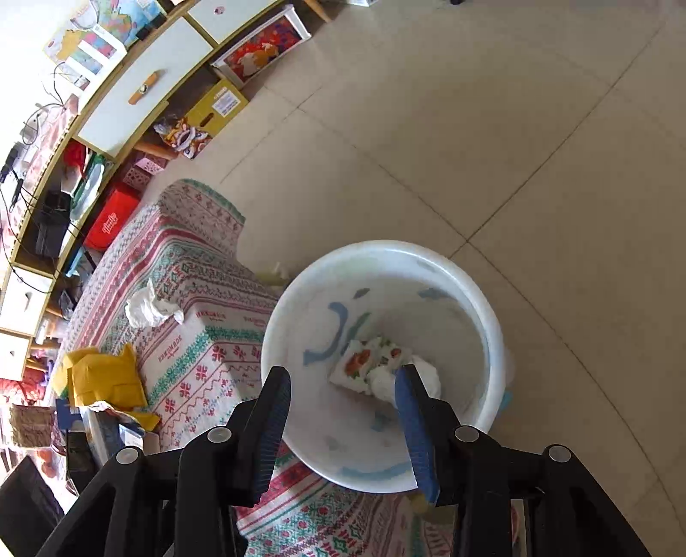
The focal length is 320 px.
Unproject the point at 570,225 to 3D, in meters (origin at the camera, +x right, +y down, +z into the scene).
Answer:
(0.402, -0.113, 0.460)

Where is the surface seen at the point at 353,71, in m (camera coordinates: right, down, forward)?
(0.025, -0.607, 0.745)

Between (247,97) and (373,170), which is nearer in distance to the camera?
(373,170)

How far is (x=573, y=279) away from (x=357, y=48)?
0.86 metres

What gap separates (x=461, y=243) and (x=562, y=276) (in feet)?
0.63

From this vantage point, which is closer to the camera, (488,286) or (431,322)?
(431,322)

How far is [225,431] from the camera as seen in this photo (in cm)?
6.5

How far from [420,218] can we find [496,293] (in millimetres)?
195

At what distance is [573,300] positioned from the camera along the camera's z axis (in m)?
0.43

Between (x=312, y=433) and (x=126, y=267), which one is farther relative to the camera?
(x=126, y=267)

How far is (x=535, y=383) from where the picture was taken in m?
0.43

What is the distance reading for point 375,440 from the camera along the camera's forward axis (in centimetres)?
27.5

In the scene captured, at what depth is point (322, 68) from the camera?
798 millimetres

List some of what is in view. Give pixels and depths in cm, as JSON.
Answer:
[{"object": "flowered wrapper", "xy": [369, 360], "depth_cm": 36.2}]

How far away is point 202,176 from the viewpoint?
34.08 inches

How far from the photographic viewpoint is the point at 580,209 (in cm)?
45.6

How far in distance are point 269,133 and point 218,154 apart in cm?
19.5

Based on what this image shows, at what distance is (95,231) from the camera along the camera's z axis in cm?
93.7
